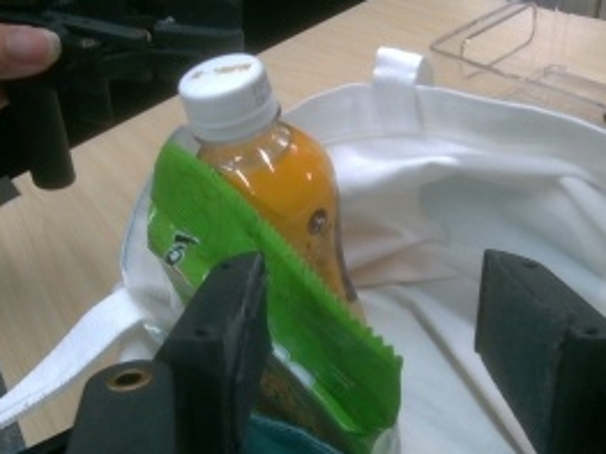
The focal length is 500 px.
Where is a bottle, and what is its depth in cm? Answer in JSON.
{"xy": [273, 162], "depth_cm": 17.4}
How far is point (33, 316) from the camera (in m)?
0.343
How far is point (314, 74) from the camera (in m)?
0.515
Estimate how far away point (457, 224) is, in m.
0.290
